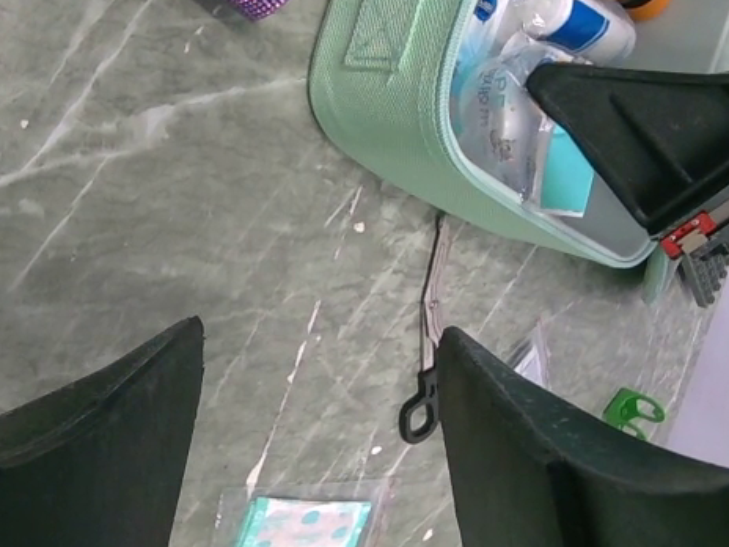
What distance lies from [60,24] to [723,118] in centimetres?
24.9

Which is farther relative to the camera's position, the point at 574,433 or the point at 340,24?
the point at 340,24

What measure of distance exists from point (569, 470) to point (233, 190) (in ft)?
0.72

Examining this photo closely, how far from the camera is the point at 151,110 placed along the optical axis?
0.23 metres

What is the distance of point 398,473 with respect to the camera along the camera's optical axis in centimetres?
39.7

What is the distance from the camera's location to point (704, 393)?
2.488 feet

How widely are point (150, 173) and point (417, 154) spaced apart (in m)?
0.11

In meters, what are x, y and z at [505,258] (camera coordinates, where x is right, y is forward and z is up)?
(0.094, 0.416, 0.010)

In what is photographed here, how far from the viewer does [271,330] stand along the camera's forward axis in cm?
29.9

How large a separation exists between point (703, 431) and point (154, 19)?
0.77m

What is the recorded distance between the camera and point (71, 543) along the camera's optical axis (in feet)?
0.25

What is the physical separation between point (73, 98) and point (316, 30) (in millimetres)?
112

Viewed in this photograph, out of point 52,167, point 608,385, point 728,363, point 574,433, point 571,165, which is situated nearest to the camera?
point 574,433

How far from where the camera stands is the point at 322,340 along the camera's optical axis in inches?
12.73

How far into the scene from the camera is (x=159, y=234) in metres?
0.25

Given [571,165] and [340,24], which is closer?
[340,24]

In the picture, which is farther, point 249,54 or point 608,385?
point 608,385

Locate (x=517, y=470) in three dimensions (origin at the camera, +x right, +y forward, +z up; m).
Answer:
(0.020, 0.083, -0.026)

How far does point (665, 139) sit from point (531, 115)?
0.186 feet

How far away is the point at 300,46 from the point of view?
0.27 metres

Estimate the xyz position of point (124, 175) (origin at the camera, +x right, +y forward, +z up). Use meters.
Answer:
(-0.092, 0.232, 0.038)

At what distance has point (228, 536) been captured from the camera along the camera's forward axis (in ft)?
1.03

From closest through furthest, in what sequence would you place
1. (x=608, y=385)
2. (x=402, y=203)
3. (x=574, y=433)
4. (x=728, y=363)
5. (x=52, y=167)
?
(x=574, y=433), (x=52, y=167), (x=402, y=203), (x=608, y=385), (x=728, y=363)
